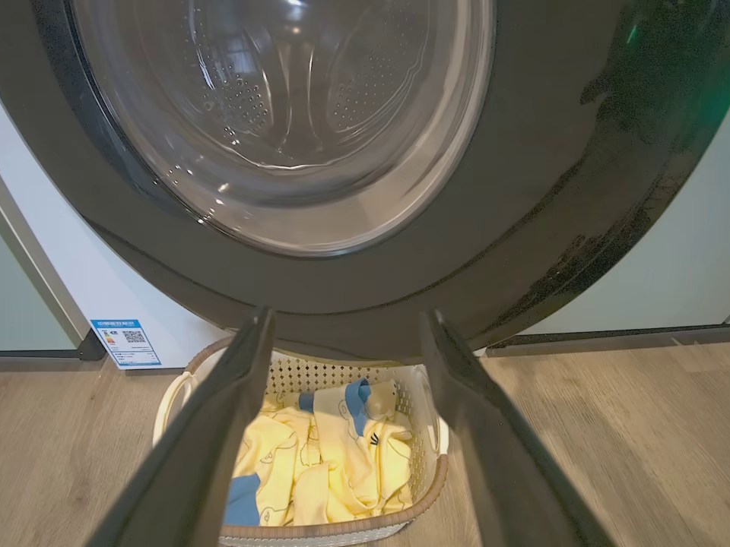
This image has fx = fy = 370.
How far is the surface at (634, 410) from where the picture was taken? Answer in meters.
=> 0.613
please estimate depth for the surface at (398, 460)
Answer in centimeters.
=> 42.4
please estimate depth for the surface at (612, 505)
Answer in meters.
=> 0.500
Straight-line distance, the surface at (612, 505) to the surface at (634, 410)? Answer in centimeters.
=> 17.8
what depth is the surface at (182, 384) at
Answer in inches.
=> 16.8
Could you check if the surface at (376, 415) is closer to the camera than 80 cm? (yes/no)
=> yes
